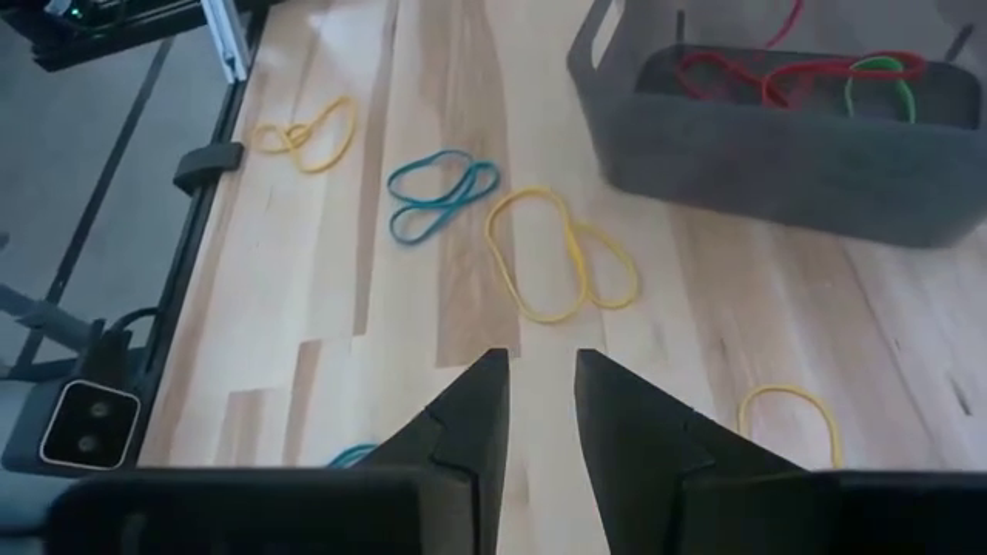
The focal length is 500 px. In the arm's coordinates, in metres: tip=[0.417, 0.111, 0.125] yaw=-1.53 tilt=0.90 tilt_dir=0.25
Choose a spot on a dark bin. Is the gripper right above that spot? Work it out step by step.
Dark bin: at (875, 178)
Where the gripper would land: (596, 471)
Error right in the picture ≈ 0.126 m
Error up in the picture ≈ 0.101 m
Picture right, in the arm's axes = (cos(yaw), sin(yaw)) = (cos(-1.53), sin(-1.53)) = (0.041, -0.999)
Picture up, in the arm's axes = (-sin(yaw), cos(yaw)) = (0.999, 0.041)
Move = error right · picture right + error up · picture up = 0.126 · (0.041, -0.999) + 0.101 · (0.999, 0.041) = (0.106, -0.122) m
Target = tip + move = (0.417, 0.111) + (0.106, -0.122) = (0.523, -0.011) m
Distance to move = √(0.106² + (-0.122)²) = 0.162 m
Lined up (within 0.02 m)? 0.162 ≥ 0.02, so no
